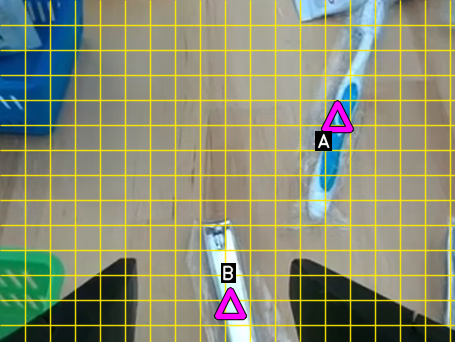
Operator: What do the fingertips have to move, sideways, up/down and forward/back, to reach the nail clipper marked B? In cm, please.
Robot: Shift 1.5 cm to the right, 5.9 cm down and 8.4 cm forward.
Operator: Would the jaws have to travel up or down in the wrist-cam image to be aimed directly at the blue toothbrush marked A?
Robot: Should be up.
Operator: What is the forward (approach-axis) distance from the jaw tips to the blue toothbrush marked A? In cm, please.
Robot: The blue toothbrush marked A: 15.9 cm.
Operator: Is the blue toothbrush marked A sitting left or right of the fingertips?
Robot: I'd say right.
